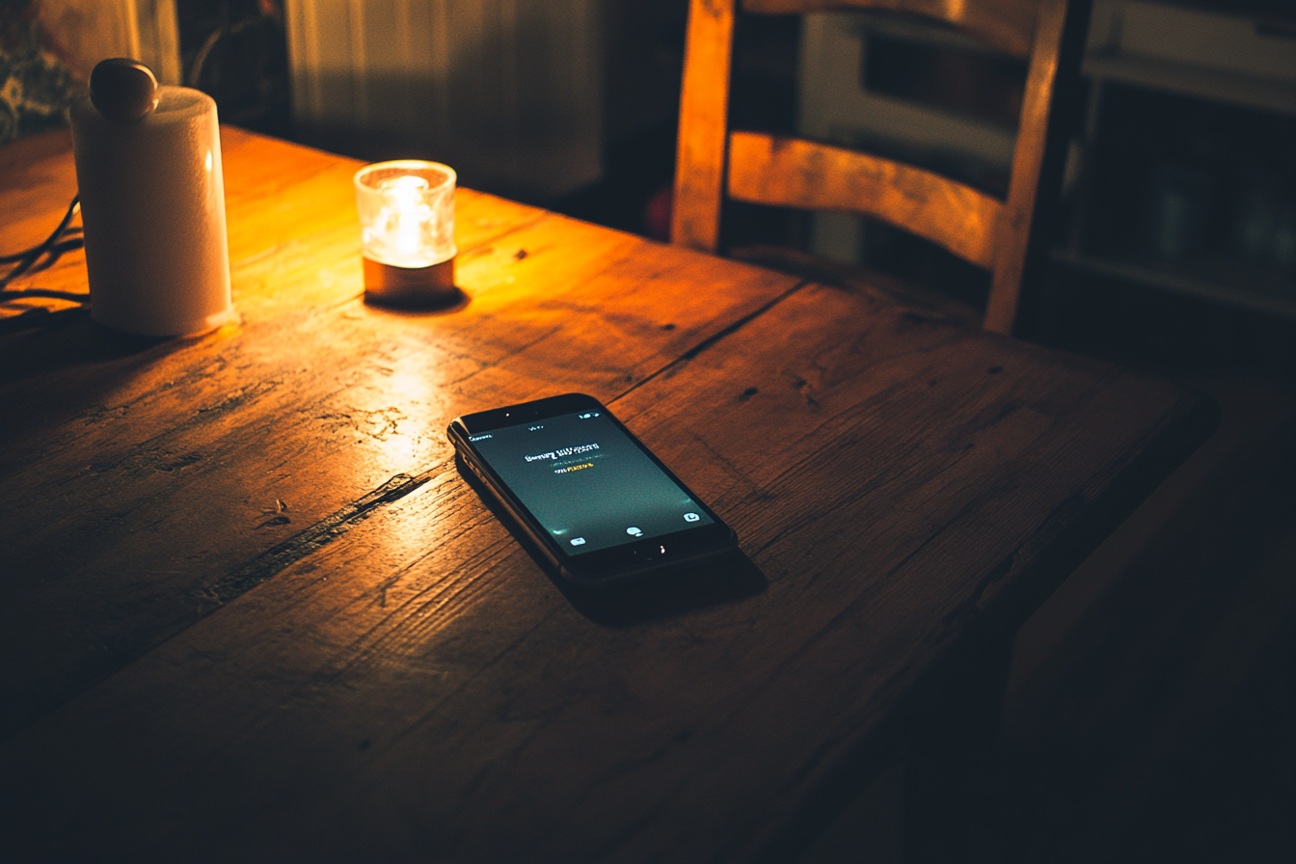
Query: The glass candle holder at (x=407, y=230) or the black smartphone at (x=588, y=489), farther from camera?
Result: The glass candle holder
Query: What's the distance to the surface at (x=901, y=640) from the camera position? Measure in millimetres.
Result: 733 millimetres
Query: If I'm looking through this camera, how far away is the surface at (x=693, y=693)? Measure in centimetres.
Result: 71 centimetres
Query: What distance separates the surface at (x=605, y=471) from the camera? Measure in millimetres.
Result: 822 millimetres
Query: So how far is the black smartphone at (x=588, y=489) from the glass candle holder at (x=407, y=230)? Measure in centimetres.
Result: 27 centimetres
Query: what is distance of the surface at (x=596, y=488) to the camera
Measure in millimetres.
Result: 809 millimetres
